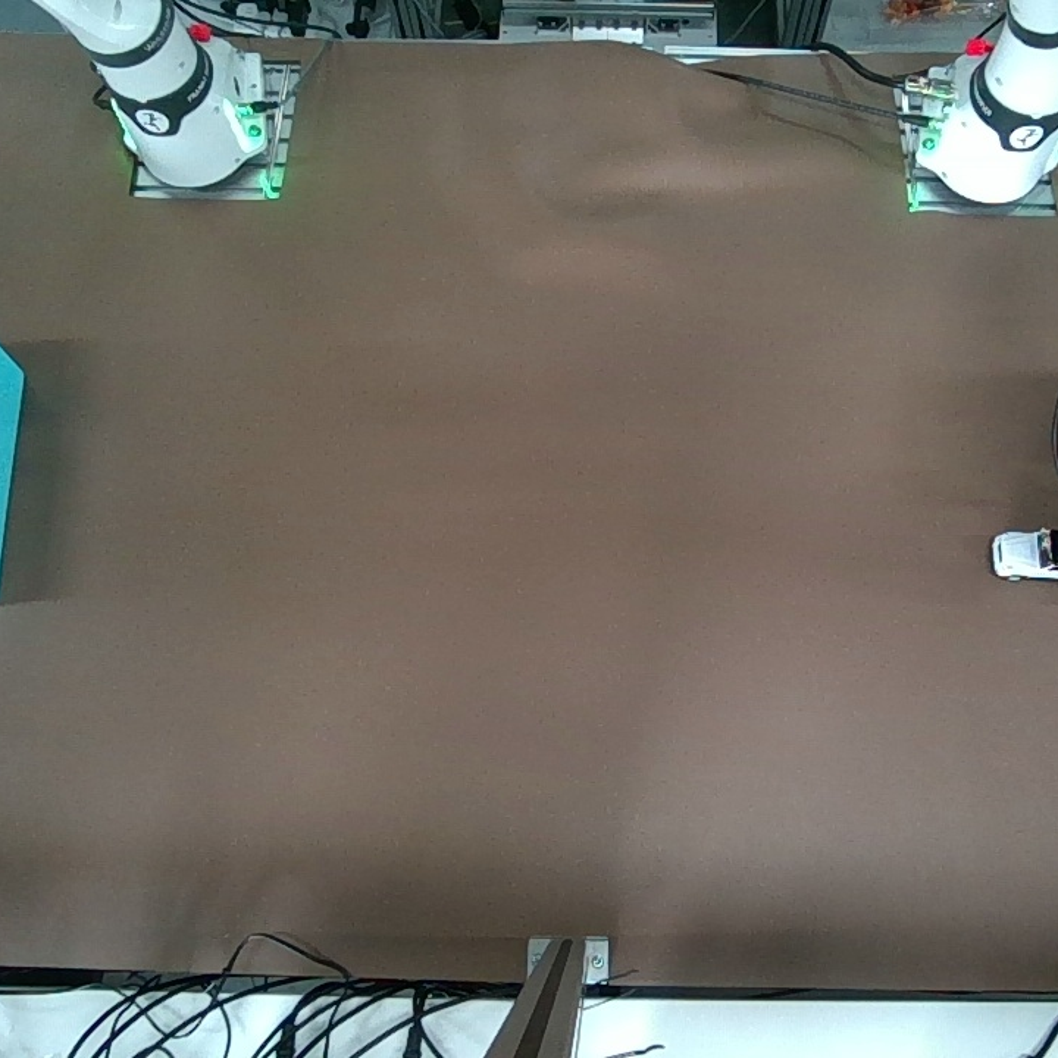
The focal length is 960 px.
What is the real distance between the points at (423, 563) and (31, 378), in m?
0.543
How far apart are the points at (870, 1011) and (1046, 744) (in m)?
0.335
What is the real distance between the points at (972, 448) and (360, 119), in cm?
89.9
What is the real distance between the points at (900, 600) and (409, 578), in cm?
55.4
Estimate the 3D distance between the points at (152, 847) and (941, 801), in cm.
82.3
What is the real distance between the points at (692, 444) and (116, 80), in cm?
78.9
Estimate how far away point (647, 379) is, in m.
1.162
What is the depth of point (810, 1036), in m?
0.943
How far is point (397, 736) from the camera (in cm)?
103.1
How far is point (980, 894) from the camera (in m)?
0.979
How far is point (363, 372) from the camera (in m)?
1.169
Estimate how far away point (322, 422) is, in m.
1.146
